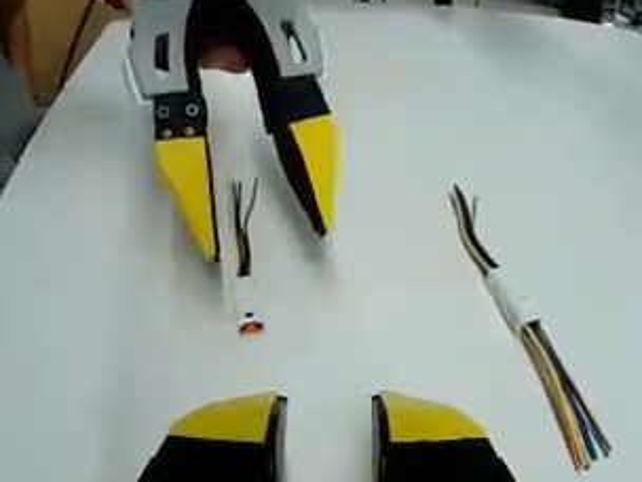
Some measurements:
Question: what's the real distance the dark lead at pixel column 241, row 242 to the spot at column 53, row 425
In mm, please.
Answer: 121 mm or so.

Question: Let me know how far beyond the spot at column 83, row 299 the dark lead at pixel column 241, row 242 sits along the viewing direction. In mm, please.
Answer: Around 31 mm deeper.

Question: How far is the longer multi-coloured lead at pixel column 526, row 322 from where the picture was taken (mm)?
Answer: Approximately 172 mm.

